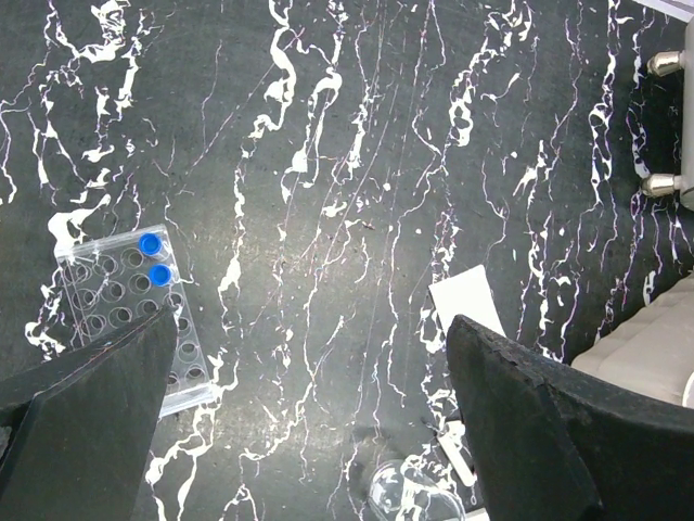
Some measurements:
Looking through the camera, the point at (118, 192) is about 346mm away.
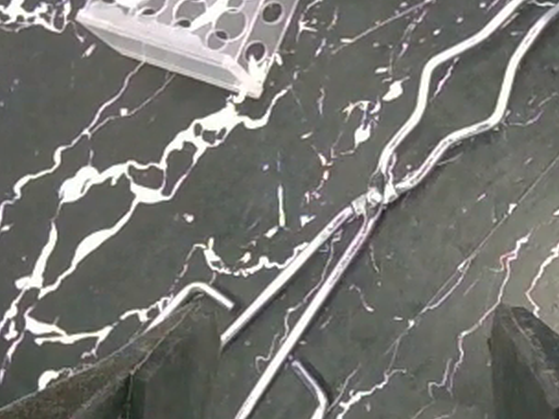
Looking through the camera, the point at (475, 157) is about 311mm away.
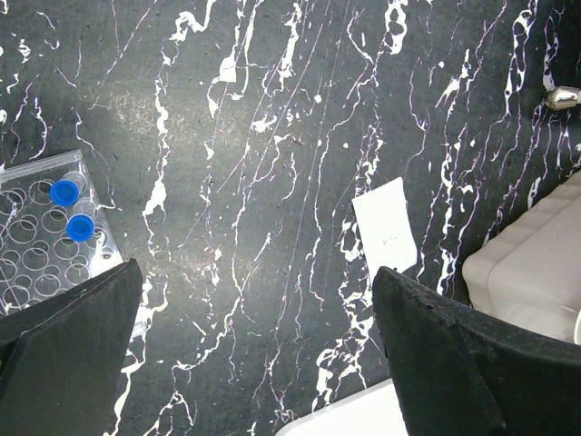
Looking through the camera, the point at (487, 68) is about 406mm away.
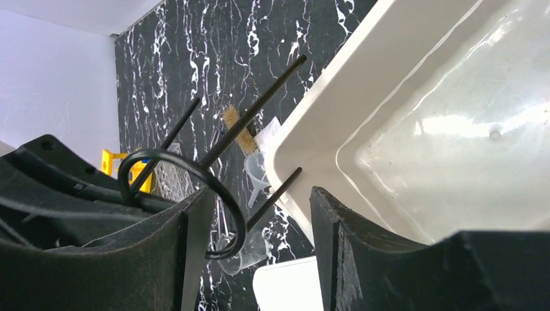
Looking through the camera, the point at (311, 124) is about 243mm away.
